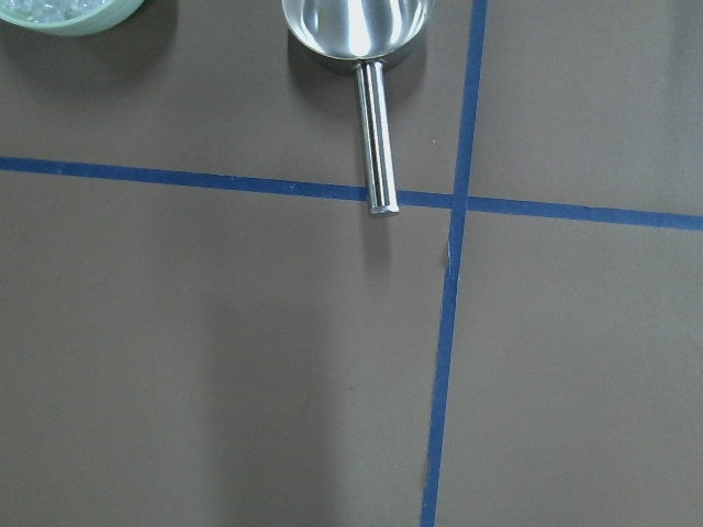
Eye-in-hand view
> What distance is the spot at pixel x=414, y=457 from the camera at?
358 millimetres
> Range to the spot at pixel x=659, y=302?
348 millimetres
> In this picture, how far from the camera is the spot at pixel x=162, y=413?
367 millimetres
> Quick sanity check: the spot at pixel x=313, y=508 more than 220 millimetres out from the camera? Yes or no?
yes
